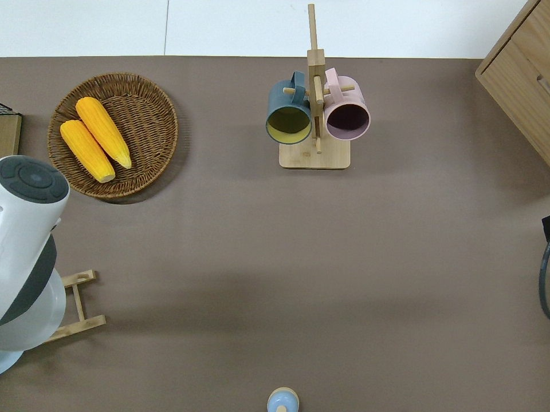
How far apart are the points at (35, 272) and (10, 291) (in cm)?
2.9
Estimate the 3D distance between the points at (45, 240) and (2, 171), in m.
0.084
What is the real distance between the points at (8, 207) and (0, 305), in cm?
9.8
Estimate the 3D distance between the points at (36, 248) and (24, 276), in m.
0.032
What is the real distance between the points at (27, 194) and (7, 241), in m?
0.051
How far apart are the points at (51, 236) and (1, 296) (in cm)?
8.6
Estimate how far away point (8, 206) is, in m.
0.405
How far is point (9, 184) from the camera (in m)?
0.407
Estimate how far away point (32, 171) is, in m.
0.433
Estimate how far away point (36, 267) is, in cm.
42.2
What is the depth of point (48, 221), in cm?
43.4
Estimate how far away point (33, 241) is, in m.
0.420
